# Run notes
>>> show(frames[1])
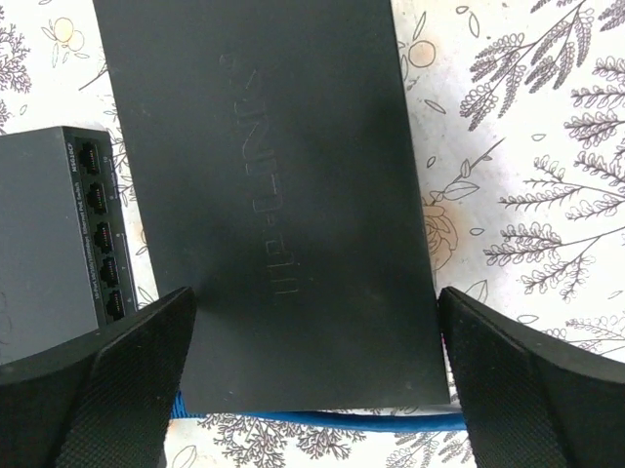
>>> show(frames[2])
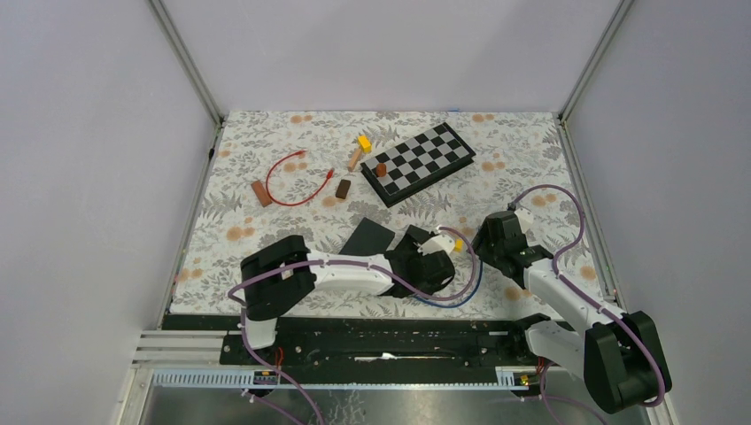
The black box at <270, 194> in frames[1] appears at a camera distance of 14.0 centimeters.
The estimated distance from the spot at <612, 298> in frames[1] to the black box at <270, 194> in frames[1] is 12.2 centimeters.
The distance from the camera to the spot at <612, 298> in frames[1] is 14.0 centimeters.
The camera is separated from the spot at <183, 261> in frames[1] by 15.2 centimeters.
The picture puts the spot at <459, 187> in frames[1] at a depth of 14.8 centimeters.
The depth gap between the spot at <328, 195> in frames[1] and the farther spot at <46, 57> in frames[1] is 5.0 centimeters.
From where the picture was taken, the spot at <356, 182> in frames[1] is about 13.2 centimeters away.
